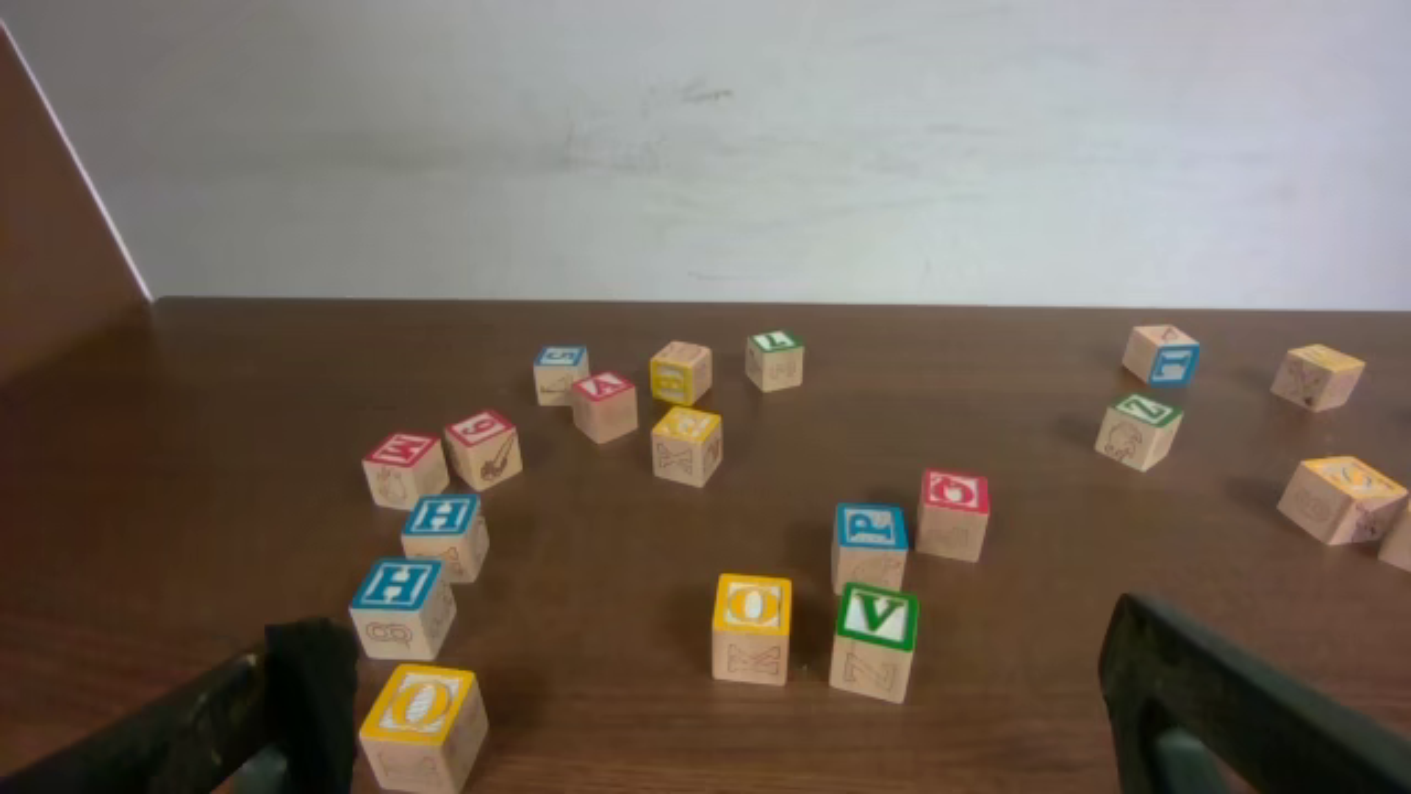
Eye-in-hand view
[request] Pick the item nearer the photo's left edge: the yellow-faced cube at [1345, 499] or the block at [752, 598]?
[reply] The block.
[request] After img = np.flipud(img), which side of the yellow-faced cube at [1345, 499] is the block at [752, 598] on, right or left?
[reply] Left.
